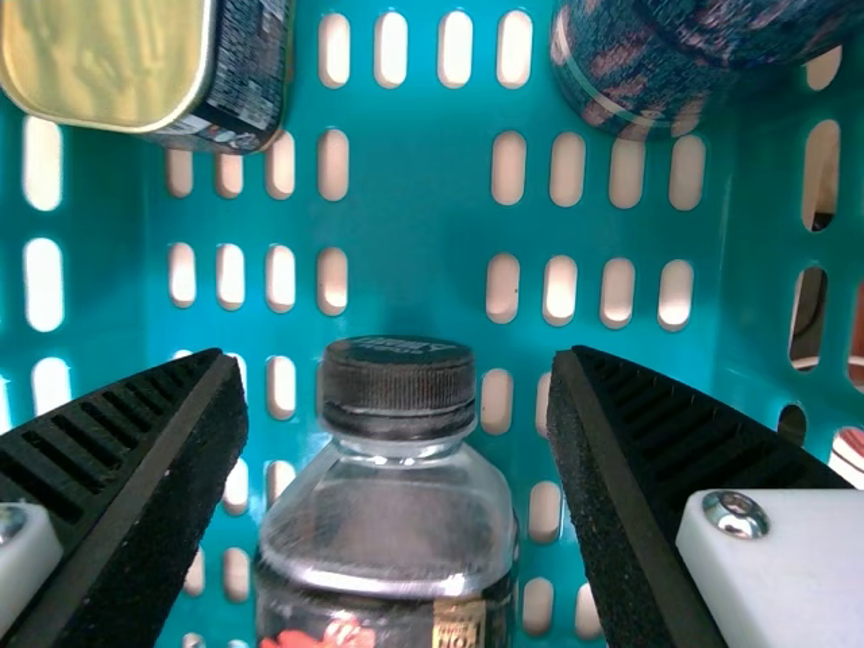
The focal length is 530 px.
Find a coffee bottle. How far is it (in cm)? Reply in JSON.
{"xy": [390, 508], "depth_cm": 12.1}
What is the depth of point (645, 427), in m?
0.09
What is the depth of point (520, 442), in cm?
17.2
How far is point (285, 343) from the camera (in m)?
0.18
